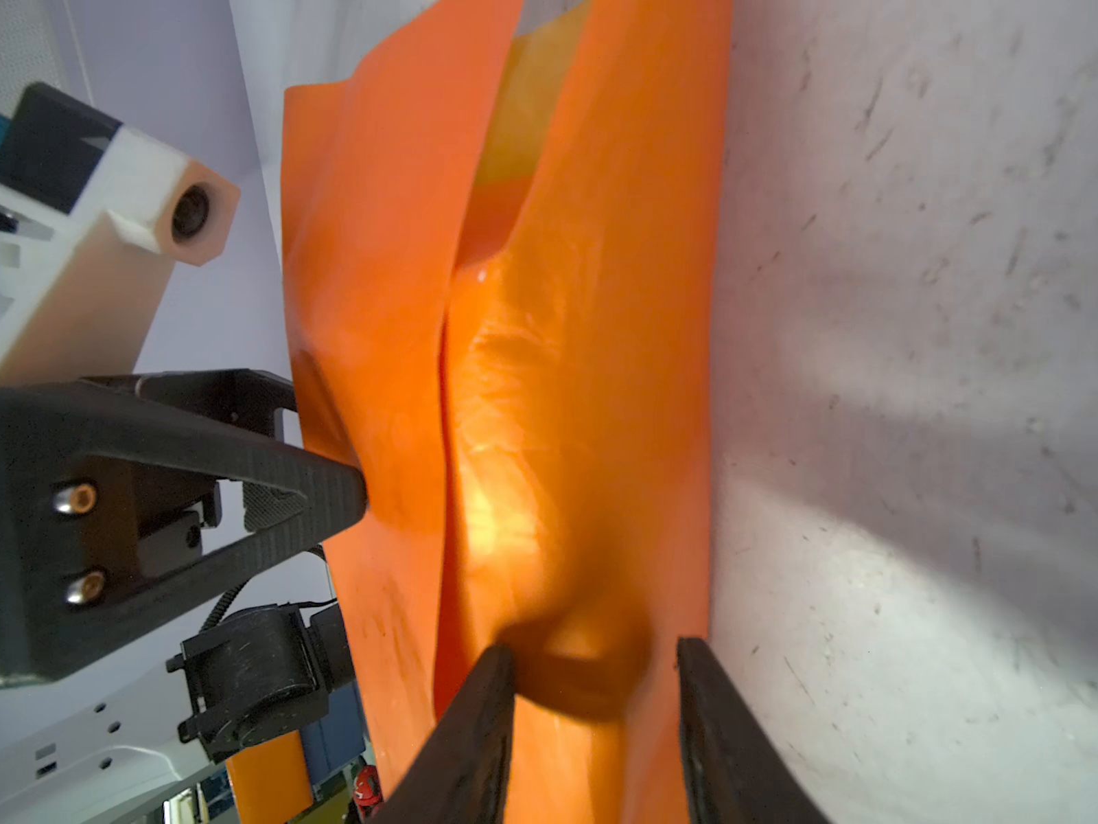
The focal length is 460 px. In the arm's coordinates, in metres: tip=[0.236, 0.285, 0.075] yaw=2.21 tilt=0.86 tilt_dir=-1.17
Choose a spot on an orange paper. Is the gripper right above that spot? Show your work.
Orange paper: at (545, 279)
Where the gripper would land: (592, 666)
Error right in the picture: about -0.008 m
Error up in the picture: about 0.072 m
Picture right, in the arm's axes = (cos(yaw), sin(yaw)) = (cos(2.21), sin(2.21)) = (-0.597, 0.803)
Picture up, in the arm's axes = (-sin(yaw), cos(yaw)) = (-0.803, -0.597)
Move = error right * picture right + error up * picture up = -0.008 * (-0.597, 0.803) + 0.072 * (-0.803, -0.597) = (-0.053, -0.049) m
Target = tip + move = (0.236, 0.285) + (-0.053, -0.049) = (0.183, 0.236) m
Distance to move = sqrt((-0.053)^2 + (-0.049)^2) = 0.072 m
Lined up (within 0.02 m)? 0.072 >= 0.02, so no
